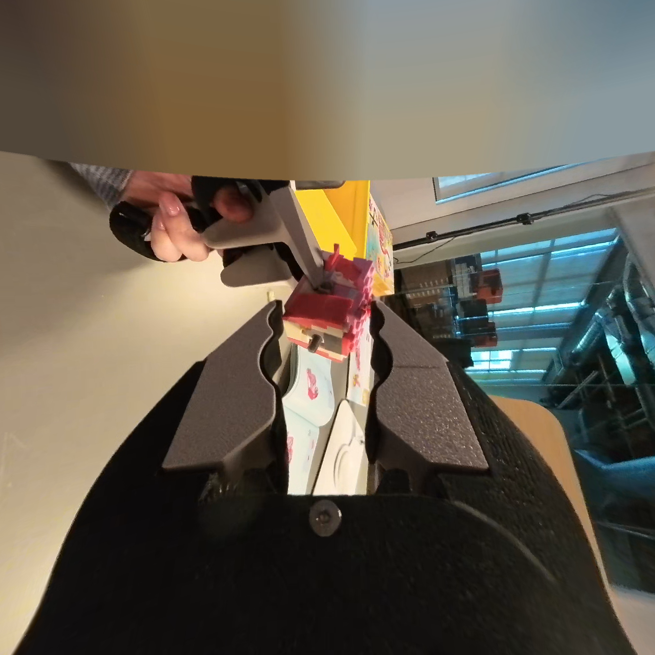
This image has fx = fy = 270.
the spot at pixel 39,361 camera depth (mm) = 174
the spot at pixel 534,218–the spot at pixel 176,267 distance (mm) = 1116
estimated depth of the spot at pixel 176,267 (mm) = 263
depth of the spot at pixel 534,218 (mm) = 926
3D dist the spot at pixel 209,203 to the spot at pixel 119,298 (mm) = 121
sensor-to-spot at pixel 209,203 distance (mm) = 162
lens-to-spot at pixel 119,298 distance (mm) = 218
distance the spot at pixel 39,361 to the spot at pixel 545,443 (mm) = 647
